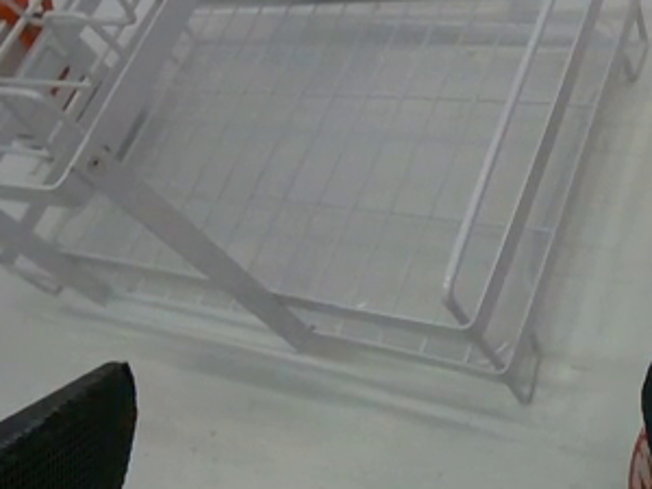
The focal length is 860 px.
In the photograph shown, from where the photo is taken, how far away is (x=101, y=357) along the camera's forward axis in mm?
619

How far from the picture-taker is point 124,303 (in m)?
0.636

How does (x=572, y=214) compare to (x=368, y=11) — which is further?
(x=368, y=11)

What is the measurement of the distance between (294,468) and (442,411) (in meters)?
0.095

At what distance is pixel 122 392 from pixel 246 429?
1.294 feet

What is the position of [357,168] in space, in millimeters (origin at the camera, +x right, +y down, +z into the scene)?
(23, -53, 595)

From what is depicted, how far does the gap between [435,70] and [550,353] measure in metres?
0.240

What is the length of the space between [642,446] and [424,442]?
0.137 m

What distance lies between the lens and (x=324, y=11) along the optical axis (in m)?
0.697

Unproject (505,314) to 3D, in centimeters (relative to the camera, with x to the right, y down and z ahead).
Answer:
(10.4, 4.0, 48.6)

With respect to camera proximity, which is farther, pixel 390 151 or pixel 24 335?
pixel 24 335

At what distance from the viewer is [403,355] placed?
1.613 ft

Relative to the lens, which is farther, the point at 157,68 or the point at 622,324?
the point at 622,324

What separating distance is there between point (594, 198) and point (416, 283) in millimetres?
119

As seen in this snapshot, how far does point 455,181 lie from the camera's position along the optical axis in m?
0.550

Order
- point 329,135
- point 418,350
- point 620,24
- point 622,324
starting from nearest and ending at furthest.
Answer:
point 622,324, point 418,350, point 620,24, point 329,135

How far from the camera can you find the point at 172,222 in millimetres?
370

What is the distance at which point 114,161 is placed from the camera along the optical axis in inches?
13.33

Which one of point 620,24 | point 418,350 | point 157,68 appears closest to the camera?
point 157,68

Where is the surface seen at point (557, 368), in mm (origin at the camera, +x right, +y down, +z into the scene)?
(126, 67, 455)

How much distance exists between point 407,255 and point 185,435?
181 millimetres

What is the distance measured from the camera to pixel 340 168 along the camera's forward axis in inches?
23.74

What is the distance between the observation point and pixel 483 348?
15.44 inches
